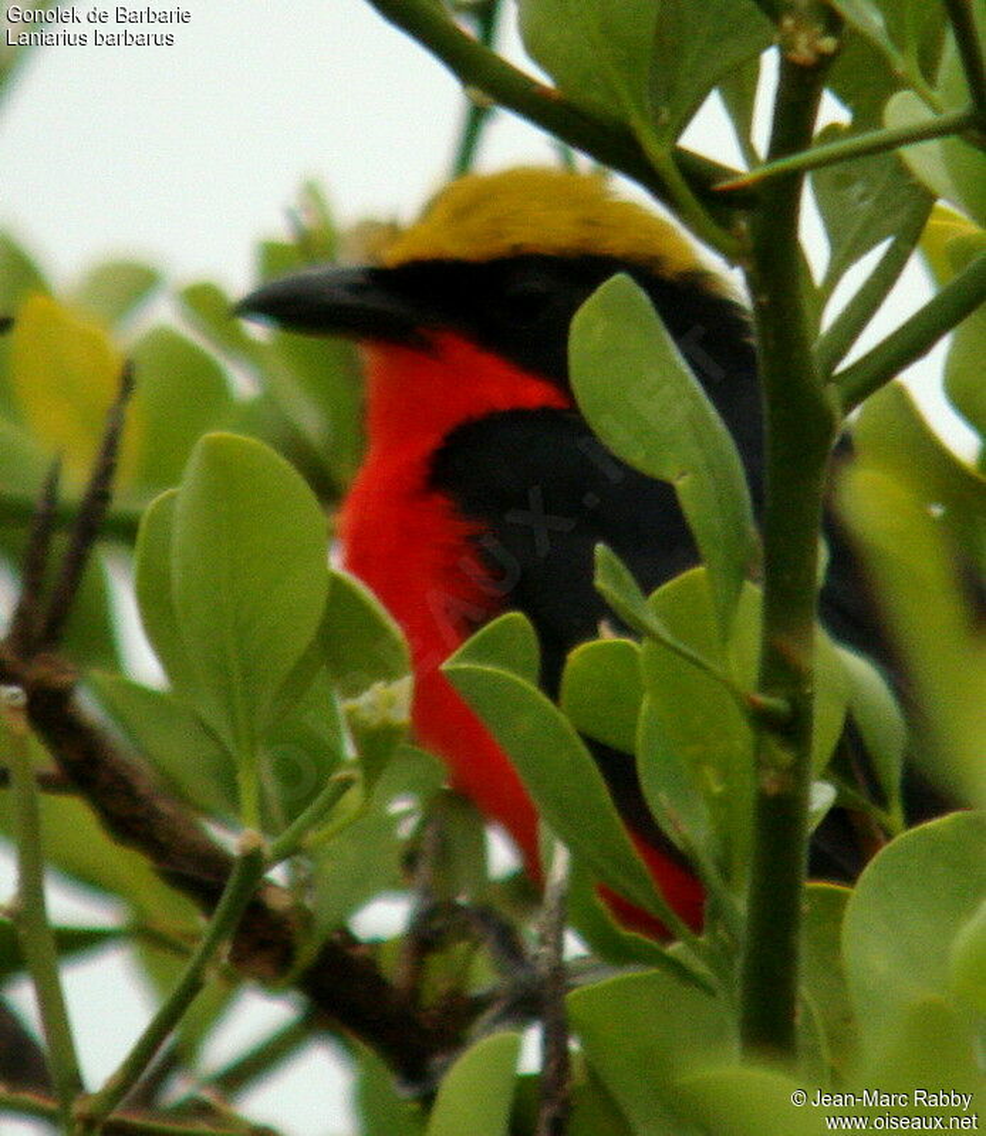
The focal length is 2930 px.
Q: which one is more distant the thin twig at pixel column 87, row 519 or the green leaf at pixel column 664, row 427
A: the thin twig
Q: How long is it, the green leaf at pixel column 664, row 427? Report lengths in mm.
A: about 38 mm
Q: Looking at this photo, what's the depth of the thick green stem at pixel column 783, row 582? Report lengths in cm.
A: about 32.0 cm
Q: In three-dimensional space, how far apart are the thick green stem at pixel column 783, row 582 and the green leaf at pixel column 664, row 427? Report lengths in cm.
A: about 2.4 cm
